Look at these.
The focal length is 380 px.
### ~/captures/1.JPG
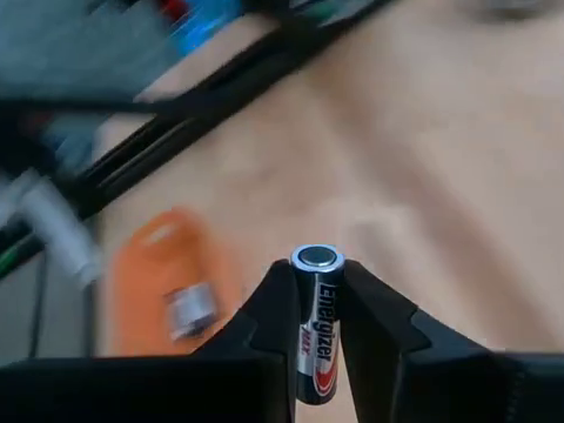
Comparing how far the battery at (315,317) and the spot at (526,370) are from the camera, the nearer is the spot at (526,370).
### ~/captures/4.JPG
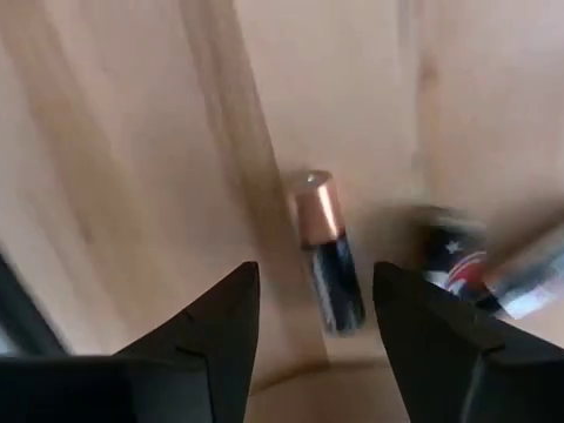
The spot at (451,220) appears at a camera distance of 10.5cm.
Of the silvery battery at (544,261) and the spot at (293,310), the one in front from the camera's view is the silvery battery at (544,261).
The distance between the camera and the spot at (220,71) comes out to 9.6cm.
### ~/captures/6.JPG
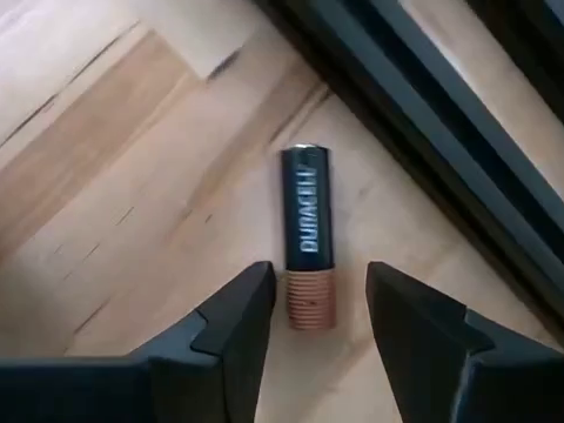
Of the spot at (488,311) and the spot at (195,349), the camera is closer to the spot at (195,349).
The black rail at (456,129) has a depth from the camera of 10.0cm.
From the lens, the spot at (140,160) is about 10.0cm away.
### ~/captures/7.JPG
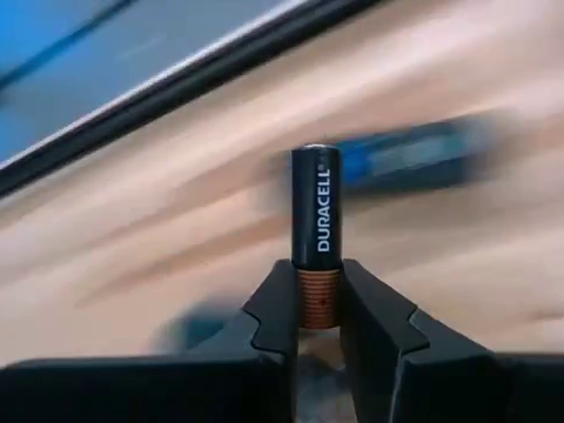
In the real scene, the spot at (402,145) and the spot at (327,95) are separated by 7.4cm, point to point.
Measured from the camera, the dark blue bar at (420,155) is 22.8cm away.
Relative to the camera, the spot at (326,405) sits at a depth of 22.6cm.
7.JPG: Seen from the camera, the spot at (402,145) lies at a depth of 23.4cm.
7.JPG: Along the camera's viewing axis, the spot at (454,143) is 23.2cm out.
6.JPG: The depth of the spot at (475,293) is 11.9cm.
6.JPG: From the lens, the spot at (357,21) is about 9.5cm away.
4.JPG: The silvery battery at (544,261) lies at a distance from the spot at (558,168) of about 2.6cm.
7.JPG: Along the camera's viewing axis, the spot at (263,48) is 29.4cm out.
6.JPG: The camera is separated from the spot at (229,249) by 10.5cm.
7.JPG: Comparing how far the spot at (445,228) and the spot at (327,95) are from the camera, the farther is the spot at (327,95).
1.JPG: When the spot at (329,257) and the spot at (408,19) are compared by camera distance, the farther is the spot at (408,19).
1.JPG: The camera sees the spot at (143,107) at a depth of 44.7cm.
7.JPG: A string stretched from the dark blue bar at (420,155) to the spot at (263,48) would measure 14.9cm.
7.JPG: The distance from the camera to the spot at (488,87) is 23.7cm.
